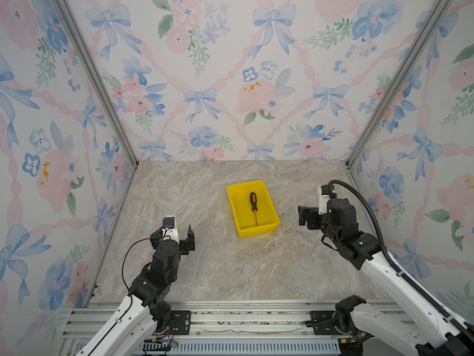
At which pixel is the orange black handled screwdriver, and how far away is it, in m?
(254, 199), 1.038 m
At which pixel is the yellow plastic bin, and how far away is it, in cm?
(247, 221), 99.3 cm
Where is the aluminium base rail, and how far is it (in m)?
(217, 328), 0.751 m
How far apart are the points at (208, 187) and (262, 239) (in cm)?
37.0
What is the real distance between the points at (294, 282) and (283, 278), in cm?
4.3
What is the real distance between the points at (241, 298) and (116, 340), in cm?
43.8
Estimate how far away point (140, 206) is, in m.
1.06
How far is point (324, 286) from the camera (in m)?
0.83
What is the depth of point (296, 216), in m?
1.02
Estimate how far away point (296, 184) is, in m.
1.14
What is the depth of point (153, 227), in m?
0.99
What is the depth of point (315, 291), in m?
0.82
